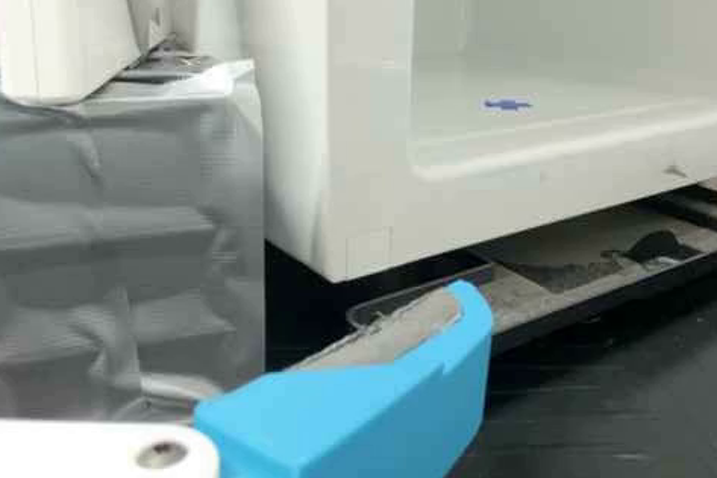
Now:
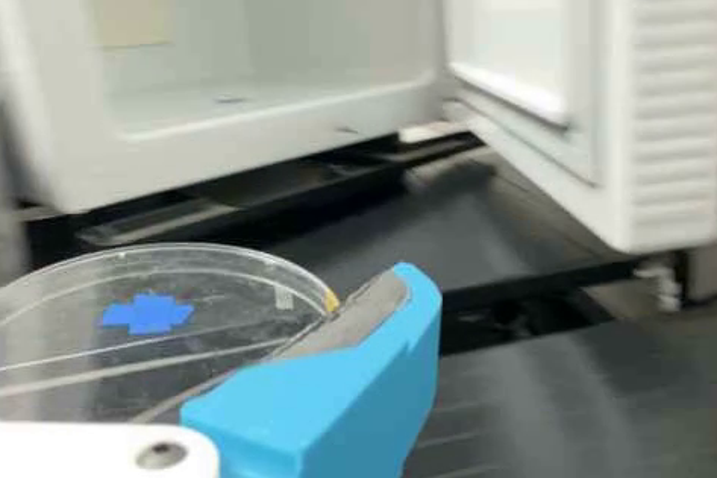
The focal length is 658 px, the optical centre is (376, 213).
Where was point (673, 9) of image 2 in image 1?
out of view
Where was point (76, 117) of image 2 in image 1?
[369, 139]
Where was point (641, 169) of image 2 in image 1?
out of view
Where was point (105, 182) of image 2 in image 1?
[386, 238]
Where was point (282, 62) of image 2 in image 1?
[518, 48]
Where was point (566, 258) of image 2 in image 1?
out of view
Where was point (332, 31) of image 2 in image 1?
[611, 15]
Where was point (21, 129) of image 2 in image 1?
[280, 144]
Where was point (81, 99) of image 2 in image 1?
[380, 112]
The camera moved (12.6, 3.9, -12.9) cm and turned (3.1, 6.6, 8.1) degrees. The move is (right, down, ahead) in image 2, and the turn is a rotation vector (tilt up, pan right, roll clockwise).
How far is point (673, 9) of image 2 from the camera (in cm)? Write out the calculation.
In image 1: out of view, so can't triangulate
Depth by eye ≈ 21.8 cm
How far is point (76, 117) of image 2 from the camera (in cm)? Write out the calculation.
In image 1: (369, 139)
Lens distortion: small
Corrected for the turn = (369, 139) rotated by (-3.1, -6.6, -8.1) degrees = (285, 181)
Disparity in x = 285 − 76 = 209 px
Pixels from centre = 285 − 376 = -91 px
Depth = (focal length × move right − pixels from centre × move ahead) / disparity = (658 × 12.6 − (-91) × (-12.9)) / 209 = (8290.8 − 1173.9) / 209 = 7116.9 / 209 = 34.1 cm
